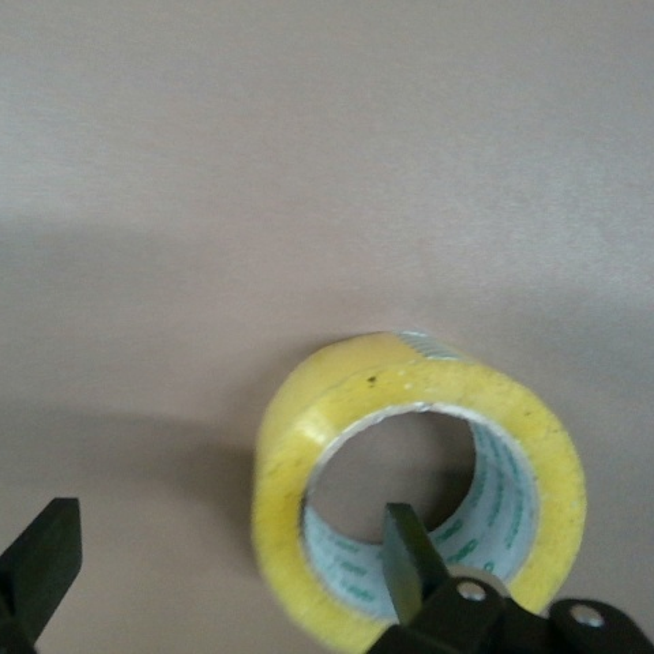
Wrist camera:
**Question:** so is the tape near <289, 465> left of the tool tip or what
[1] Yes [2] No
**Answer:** [2]

